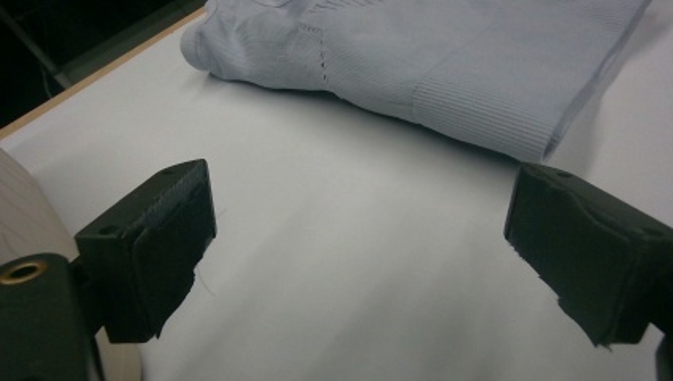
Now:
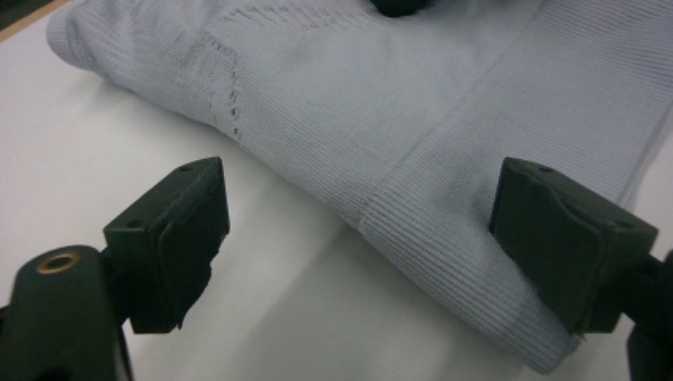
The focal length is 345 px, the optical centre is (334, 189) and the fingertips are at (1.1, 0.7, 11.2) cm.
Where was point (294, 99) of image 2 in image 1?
[364, 45]
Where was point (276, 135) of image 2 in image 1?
[354, 69]
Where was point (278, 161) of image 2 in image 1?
[356, 85]
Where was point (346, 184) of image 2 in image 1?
[401, 83]
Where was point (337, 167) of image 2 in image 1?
[394, 75]
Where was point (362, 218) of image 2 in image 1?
[414, 101]
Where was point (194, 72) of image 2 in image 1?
[291, 48]
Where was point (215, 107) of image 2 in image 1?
[308, 66]
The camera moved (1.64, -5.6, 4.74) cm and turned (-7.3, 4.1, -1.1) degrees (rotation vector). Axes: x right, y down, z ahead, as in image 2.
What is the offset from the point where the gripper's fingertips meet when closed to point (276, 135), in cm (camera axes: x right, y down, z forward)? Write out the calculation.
Match in image 1: (354, 69)
Lens distortion: small
With the camera's turn undone = (354, 69) rotated by (7.3, -4.1, 1.1) degrees = (333, 18)
Shift in y = 18 - 135 = -117 px
Pixels from centre = 18 - 189 = -171 px
Depth = (focal length * move down - pixels from centre * move ahead) / shift = (345 * (-5.6) - (-171) * 4.74) / (-117) = (-1932 - (-810.54)) / (-117) = -1121.46 / (-117) = 9.6 cm
Right of the camera = (x - centre x) * depth / focal length = (276 - 334) * 9.6 / 345 = -1.6 cm
Down from the camera = (y - centre y) * depth / focal length = (135 - 189) * 9.6 / 345 = -1.5 cm
From the fingertips = (right, down, depth) - fingertips = (-1.6, -1.5, 9.6) - (1.1, 0.7, 11.2) = (-2.7, -2.2, -1.6) cm
Between the fingers? no
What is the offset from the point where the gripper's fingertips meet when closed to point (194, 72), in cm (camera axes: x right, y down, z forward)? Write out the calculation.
Match in image 1: (291, 48)
Lens distortion: small
With the camera's turn undone = (291, 48) rotated by (7.3, -4.1, 1.1) degrees = (265, -10)
Shift in y = -10 - 72 = -82 px
Pixels from centre = -10 - 189 = -199 px
Depth = (focal length * move down - pixels from centre * move ahead) / shift = (345 * (-5.6) - (-199) * 4.74) / (-82) = (-1932 - (-943.26)) / (-82) = -988.74 / (-82) = 12.1 cm
Right of the camera = (x - centre x) * depth / focal length = (194 - 334) * 12.1 / 345 = -4.9 cm
Down from the camera = (y - centre y) * depth / focal length = (72 - 189) * 12.1 / 345 = -4.1 cm
From the fingertips = (right, down, depth) - fingertips = (-4.9, -4.1, 12.1) - (1.1, 0.7, 11.2) = (-6.0, -4.8, 0.9) cm
Between the fingers? no
